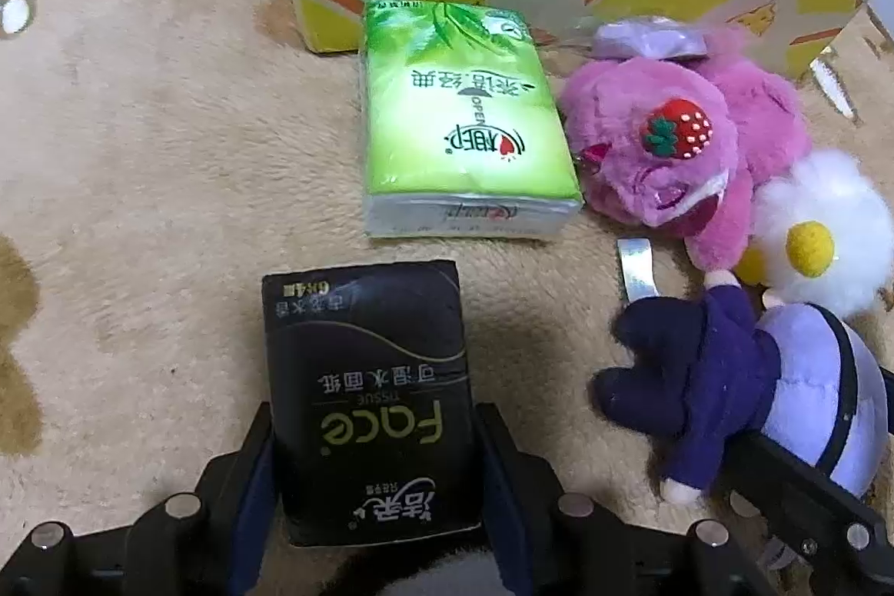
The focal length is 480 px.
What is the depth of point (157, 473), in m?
0.12
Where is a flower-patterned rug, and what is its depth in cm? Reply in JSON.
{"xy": [40, 177], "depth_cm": 14.0}
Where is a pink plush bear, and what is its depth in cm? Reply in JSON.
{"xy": [685, 144], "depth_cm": 9.5}
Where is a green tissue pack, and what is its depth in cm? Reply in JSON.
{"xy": [463, 130], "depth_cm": 10.6}
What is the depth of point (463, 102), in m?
0.11
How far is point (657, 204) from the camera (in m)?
0.11
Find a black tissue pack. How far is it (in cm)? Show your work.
Position in the image: (369, 391)
Edges: (271, 414), (472, 395)
Size in pixels = √((472 - 271)² + (414 - 395)²) = 202 px
Actual size ≈ 4.4 cm
Distance = focal length · actual size / size in pixels = 480 · 4.4 / 202 = 10.5 cm
